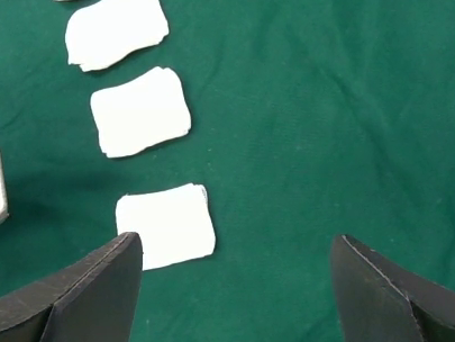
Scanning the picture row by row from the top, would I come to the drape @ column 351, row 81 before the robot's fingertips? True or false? true
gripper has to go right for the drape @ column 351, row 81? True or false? true
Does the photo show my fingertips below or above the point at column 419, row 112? below
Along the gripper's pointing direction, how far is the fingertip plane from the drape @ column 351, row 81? 16.8 centimeters
